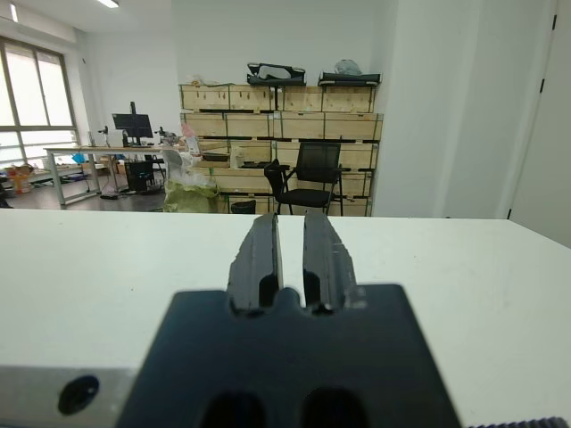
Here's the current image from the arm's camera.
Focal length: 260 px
the black chair near (313, 174) camera range: 8 ft.
point (194, 120) camera range: 9 ft.
point (449, 183) → the black chair near (313, 174) length: 4 ft.
farthest of point (450, 321) and point (455, 76): Point (455, 76).
point (402, 224) to point (108, 360) dist: 2 ft.
farther from viewpoint point (108, 360) vs point (449, 183): Point (449, 183).
